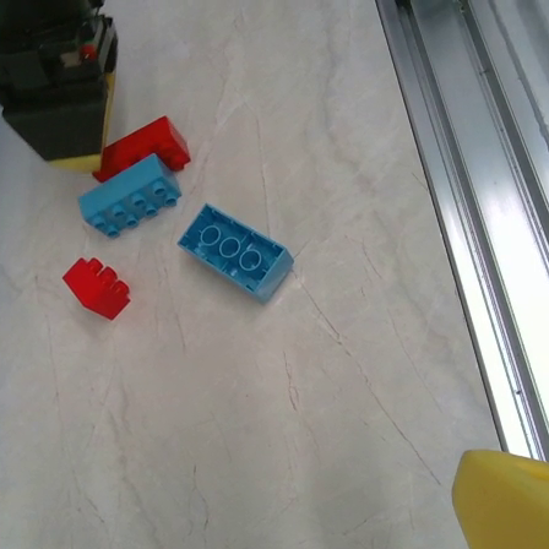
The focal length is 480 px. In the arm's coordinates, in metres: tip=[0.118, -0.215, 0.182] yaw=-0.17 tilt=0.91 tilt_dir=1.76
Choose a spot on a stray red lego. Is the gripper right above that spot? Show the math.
Stray red lego: at (96, 284)
Spot straight below the gripper: (354, 480)
Offset right in the picture: about -0.141 m
Offset up in the picture: about 0.118 m
Picture right, in the arm's axes = (cos(yaw), sin(yaw)) = (cos(-0.17), sin(-0.17)) = (0.986, -0.169)
Picture up, in the arm's axes = (-sin(yaw), cos(yaw)) = (0.169, 0.986)
Move = offset right * picture right + offset up * picture up = -0.141 * (0.986, -0.169) + 0.118 * (0.169, 0.986) = (-0.119, 0.140) m
Goal = tip + move = (0.118, -0.215) + (-0.119, 0.140) = (-0.001, -0.075) m
Distance to move = sqrt((-0.119)^2 + 0.140^2) = 0.184 m
Lined up (within 0.02 m)? 0.184 >= 0.02, so no
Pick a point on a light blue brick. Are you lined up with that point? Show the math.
Light blue brick: at (134, 195)
Spot straight below the gripper: (354, 480)
Offset right in the picture: about -0.118 m
Offset up in the picture: about 0.179 m
Picture right, in the arm's axes = (cos(yaw), sin(yaw)) = (cos(-0.17), sin(-0.17)) = (0.986, -0.169)
Picture up, in the arm's axes = (-sin(yaw), cos(yaw)) = (0.169, 0.986)
Move = offset right * picture right + offset up * picture up = -0.118 * (0.986, -0.169) + 0.179 * (0.169, 0.986) = (-0.086, 0.196) m
Goal = tip + move = (0.118, -0.215) + (-0.086, 0.196) = (0.032, -0.019) m
Distance to move = sqrt((-0.086)^2 + 0.196^2) = 0.214 m
Lined up (within 0.02 m)? 0.214 >= 0.02, so no
